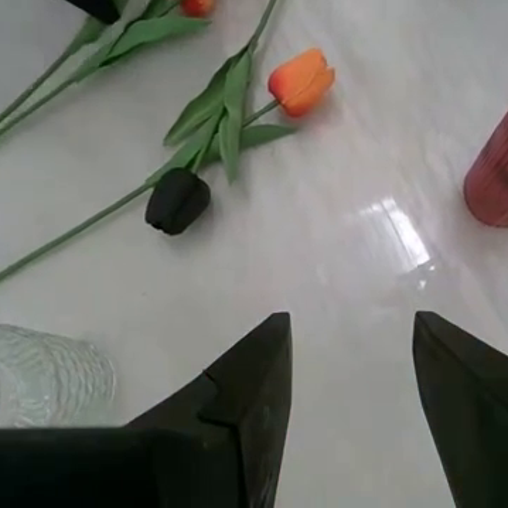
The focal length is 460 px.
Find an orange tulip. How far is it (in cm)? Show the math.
Location: (302, 78)
Endpoints: (279, 101), (325, 64)
Apparent span = √((325 - 279)² + (101 - 64)²) = 59 px
Actual span ≈ 4.0 cm
Depth = focal length × actual span / apparent span = 460 × 4.0 / 59 = 31.2 cm
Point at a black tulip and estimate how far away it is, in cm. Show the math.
Location: (180, 198)
Endpoints: (158, 230), (194, 176)
Apparent span = √((194 - 158)² + (230 - 176)²) = 65 px
Actual span ≈ 4.2 cm
Depth = focal length × actual span / apparent span = 460 × 4.2 / 65 = 29.7 cm
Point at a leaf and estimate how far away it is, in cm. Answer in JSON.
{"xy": [149, 31], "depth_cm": 34.1}
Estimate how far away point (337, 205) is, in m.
0.31
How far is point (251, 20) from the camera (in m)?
0.35
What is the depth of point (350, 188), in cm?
31.6
